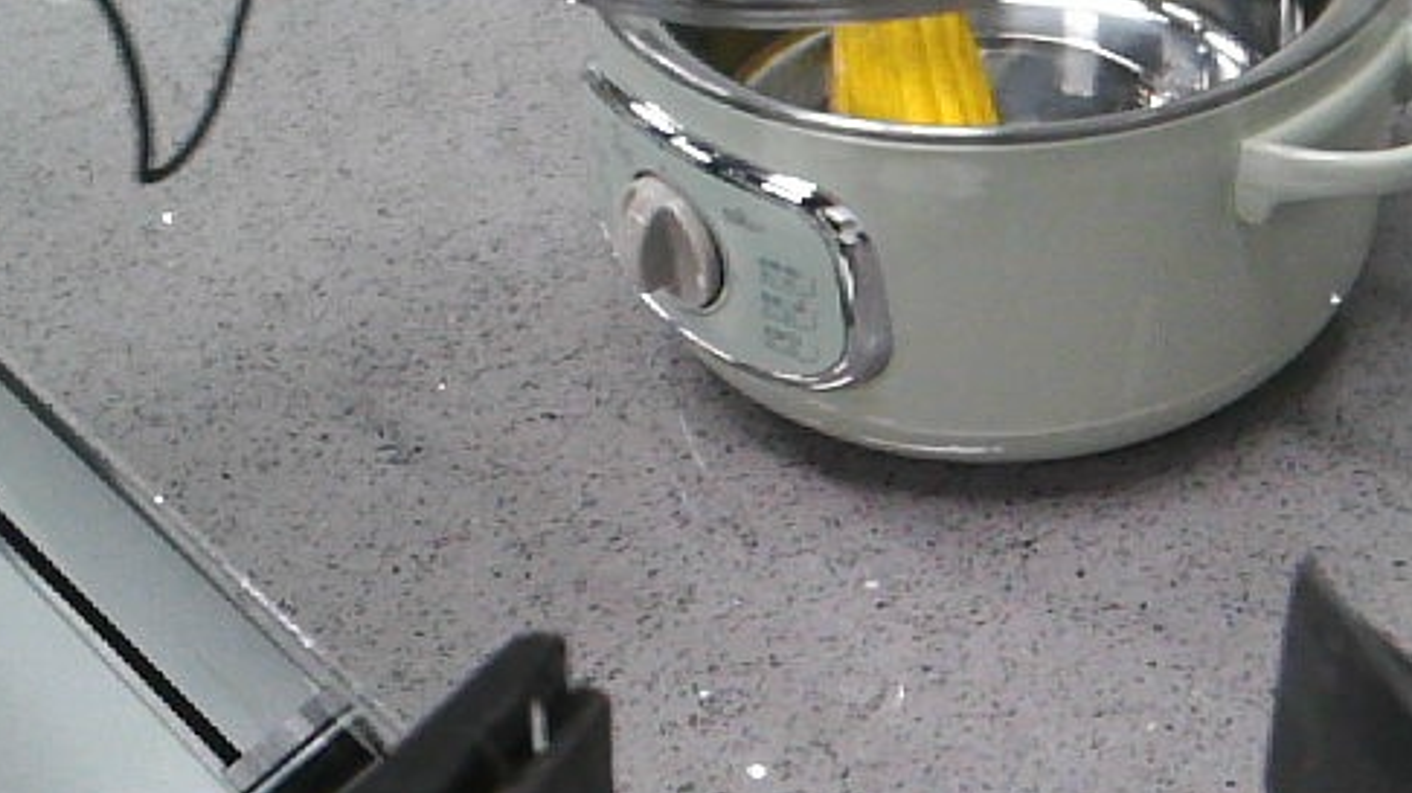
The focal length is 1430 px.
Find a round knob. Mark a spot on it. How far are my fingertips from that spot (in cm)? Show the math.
Where the fingertips would meet: at (939, 727), depth: about 11.7 cm
Round knob: at (663, 239), depth: about 38.4 cm
Forward = object depth - fingertip depth = 38.4 - 11.7 = 26.7 cm
Right of the fingertips: about -6.7 cm
Down from the fingertips: about -5.8 cm
Distance = sqrt(forward^2 + right^2 + down^2) = sqrt(26.7^2 + (-6.7)^2 + (-5.8)^2) = 28.1 cm
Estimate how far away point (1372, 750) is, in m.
0.093
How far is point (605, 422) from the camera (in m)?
0.461
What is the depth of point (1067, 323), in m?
0.370
